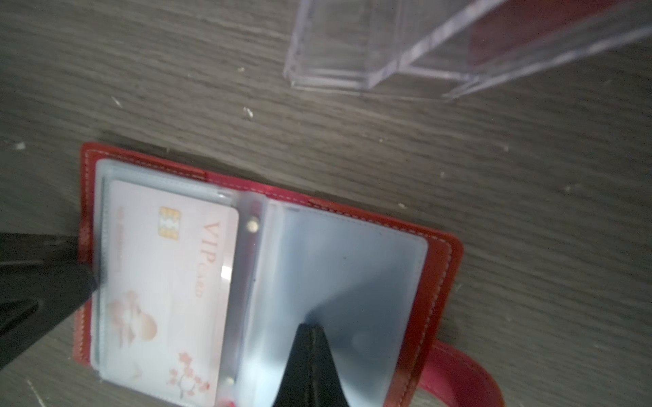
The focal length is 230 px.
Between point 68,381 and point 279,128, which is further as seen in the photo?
point 68,381

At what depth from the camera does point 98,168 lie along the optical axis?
0.316 feet

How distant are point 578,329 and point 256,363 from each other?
123 mm

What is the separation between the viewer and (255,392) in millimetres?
102

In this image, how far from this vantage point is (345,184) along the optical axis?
0.289 ft

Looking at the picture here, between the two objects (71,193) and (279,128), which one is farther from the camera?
(71,193)

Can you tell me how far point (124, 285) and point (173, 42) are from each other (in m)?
0.10

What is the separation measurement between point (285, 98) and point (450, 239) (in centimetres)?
7.8

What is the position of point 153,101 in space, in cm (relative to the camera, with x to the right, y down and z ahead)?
(-6.7, -4.1, 9.6)

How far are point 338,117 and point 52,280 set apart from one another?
0.416ft

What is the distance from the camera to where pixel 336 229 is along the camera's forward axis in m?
0.09

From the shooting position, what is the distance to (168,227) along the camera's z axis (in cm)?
9.5

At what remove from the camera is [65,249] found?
106 millimetres

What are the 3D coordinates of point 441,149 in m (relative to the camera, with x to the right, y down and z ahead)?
(0.046, -0.019, 0.081)

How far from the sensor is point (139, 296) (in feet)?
0.34

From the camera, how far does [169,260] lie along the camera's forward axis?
0.319 ft

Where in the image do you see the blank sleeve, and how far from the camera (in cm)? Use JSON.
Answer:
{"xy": [352, 264], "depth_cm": 8.6}
